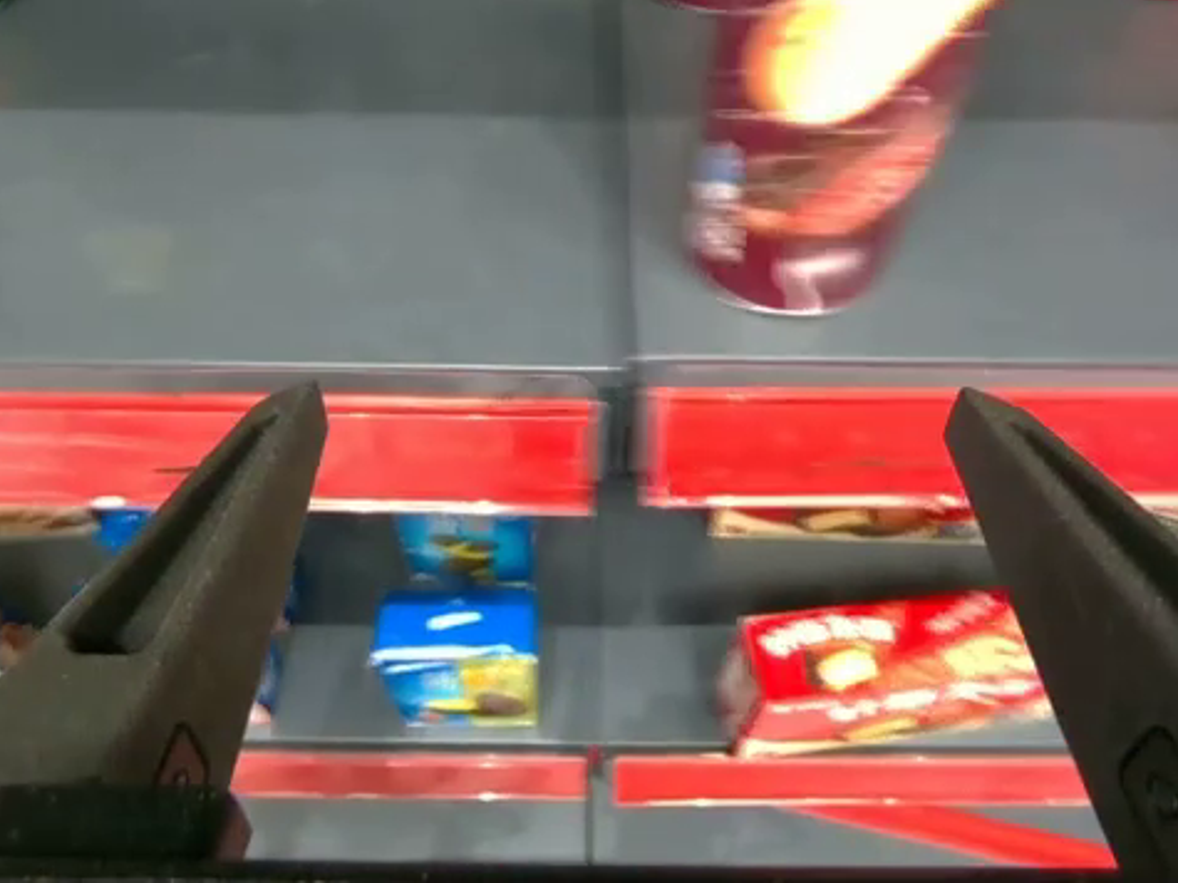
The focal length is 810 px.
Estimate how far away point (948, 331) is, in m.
0.24
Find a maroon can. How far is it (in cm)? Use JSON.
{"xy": [844, 63], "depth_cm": 18.7}
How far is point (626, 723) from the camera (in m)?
0.54
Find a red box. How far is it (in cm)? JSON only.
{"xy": [861, 673], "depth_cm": 46.5}
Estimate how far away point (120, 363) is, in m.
0.25
